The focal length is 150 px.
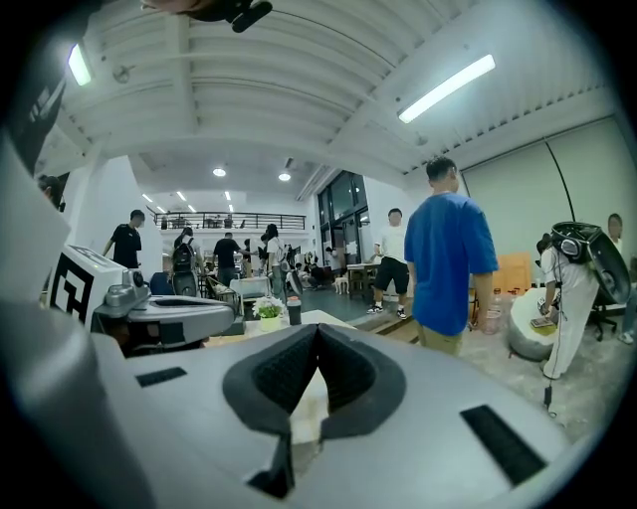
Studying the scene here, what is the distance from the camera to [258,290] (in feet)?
7.039

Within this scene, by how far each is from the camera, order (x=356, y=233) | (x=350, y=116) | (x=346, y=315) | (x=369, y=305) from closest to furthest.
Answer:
(x=350, y=116) < (x=346, y=315) < (x=369, y=305) < (x=356, y=233)

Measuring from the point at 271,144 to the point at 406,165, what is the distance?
2.504 metres

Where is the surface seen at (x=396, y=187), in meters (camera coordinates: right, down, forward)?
(1.700, -1.331, 2.830)

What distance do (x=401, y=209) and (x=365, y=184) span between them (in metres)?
1.439

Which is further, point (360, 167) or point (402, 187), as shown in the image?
point (402, 187)

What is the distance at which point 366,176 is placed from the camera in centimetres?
248.7

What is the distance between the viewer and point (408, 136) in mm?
1718

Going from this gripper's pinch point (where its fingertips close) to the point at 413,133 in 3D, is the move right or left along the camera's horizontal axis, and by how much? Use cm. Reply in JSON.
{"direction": "right", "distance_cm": 143.1}

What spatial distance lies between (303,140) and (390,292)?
10.523 ft

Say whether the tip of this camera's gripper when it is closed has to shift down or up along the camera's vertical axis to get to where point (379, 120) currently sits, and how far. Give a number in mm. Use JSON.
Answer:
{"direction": "up", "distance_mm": 1721}

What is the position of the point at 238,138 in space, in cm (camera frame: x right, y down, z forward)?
(-93.7, -133.9, 143.4)

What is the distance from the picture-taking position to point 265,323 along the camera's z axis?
2.550 feet

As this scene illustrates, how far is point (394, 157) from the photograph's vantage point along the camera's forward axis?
2.244m

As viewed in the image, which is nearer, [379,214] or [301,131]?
[301,131]

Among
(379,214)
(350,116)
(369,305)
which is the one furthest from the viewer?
(379,214)

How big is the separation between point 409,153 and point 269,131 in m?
2.288

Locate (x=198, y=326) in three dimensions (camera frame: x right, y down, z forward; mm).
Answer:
(-109, 71, 108)

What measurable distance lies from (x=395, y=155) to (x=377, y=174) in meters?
0.468

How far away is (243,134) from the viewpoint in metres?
1.452

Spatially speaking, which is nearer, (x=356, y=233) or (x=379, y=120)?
(x=379, y=120)

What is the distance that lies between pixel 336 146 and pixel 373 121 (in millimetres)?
615

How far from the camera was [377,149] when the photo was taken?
2.065 m

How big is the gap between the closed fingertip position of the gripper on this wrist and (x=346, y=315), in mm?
2317

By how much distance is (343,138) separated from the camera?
173.4 cm

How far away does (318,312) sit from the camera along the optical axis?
1.075 meters

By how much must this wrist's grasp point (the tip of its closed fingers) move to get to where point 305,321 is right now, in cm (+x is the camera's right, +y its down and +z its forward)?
(-6.7, 40.9, 80.3)
